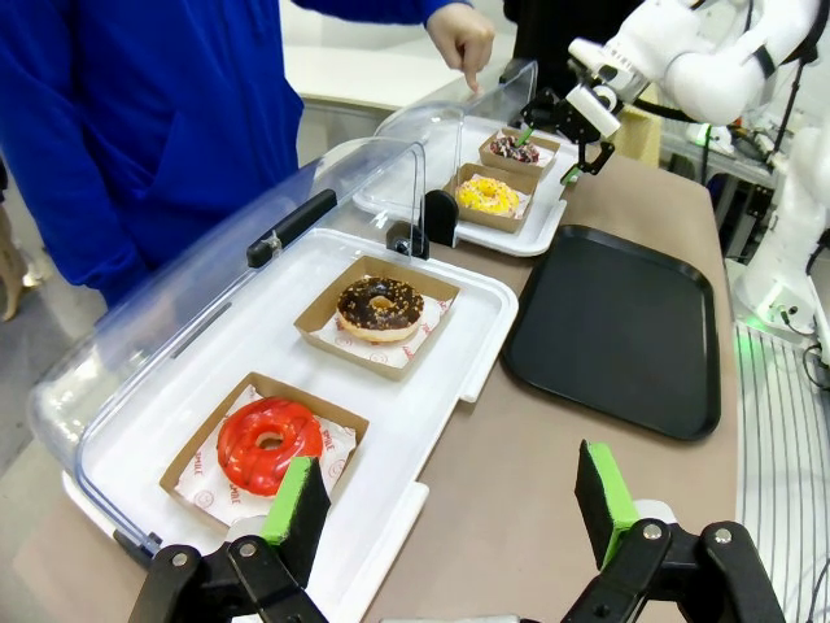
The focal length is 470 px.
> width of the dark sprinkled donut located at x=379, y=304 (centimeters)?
approx. 9.2 cm
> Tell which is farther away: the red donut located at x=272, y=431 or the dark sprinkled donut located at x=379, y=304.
the dark sprinkled donut
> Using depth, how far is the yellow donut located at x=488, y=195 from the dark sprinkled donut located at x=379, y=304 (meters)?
approx. 0.287 m
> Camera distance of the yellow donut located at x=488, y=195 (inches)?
approx. 26.9 in
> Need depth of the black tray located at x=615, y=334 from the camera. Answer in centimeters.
approx. 53.1 cm
